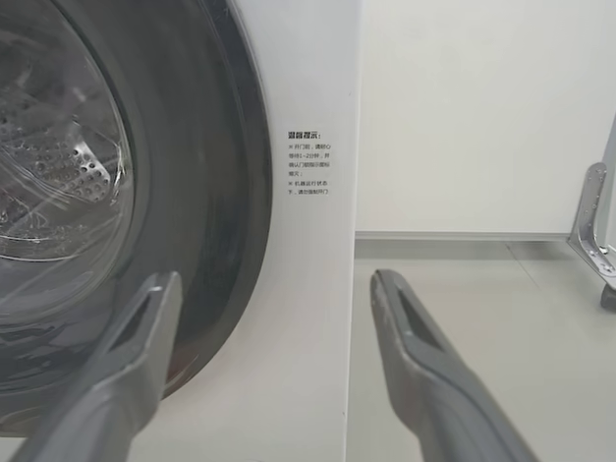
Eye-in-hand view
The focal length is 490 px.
[request] Estimate depth: the spot at pixel <274, 277>. (Unit: metres) A rough figure will do.
[reply] About 0.40 m.
[request] the spot at pixel <256, 42> or the spot at pixel <598, 179> nearer to camera
[reply] The spot at pixel <256, 42>.
[request] does the spot at pixel <488, 244> exceed 2.8 m in distance from the camera
Return a boolean.
[reply] False
